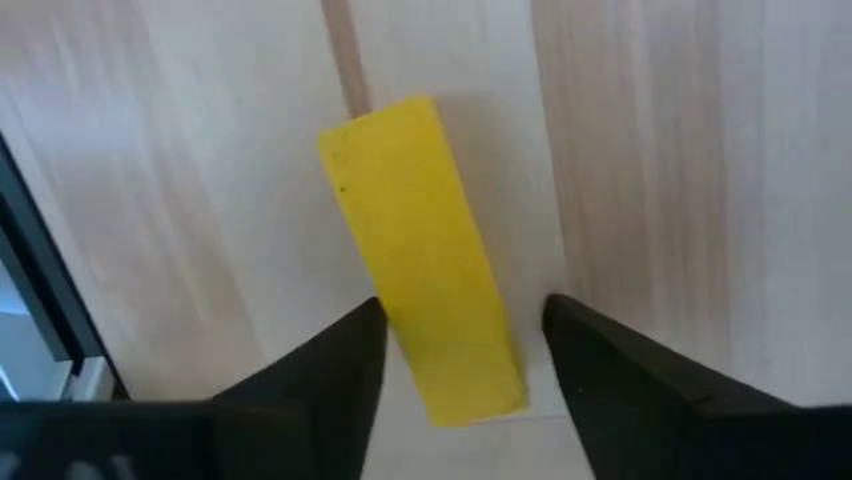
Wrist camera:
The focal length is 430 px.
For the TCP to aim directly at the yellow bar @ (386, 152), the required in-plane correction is 1.9 cm to the left and 4.3 cm up.
